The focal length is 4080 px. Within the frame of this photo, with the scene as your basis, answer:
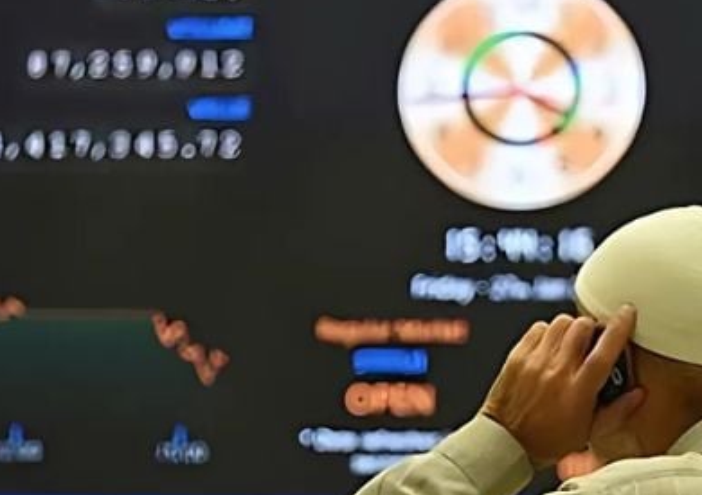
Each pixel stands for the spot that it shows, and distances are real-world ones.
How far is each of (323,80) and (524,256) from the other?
38cm

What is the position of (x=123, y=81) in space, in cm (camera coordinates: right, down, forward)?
(-29, -21, 527)

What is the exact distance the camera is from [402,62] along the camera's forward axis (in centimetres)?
521

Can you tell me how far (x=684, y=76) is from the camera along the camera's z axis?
5.14m

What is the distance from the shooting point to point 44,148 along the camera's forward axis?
5.25 m

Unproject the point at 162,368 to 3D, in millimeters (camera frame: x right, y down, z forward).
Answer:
(-234, 150, 5065)

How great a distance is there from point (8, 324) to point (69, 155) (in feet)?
0.84

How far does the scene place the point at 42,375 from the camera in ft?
16.7

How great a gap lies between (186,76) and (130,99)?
0.26ft

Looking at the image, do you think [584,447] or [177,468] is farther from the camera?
[177,468]

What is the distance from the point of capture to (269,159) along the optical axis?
17.0 ft

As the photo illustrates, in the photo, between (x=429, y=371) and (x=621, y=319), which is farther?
(x=429, y=371)

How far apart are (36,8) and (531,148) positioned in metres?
0.71

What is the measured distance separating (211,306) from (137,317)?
0.31 feet

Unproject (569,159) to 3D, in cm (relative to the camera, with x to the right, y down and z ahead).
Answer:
(27, -11, 510)

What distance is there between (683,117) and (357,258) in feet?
1.46

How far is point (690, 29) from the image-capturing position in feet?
17.0

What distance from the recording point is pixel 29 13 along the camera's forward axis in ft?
17.5

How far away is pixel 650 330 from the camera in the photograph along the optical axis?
9.44 ft

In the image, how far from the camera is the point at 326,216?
5.14 m

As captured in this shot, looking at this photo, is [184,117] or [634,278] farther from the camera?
[184,117]
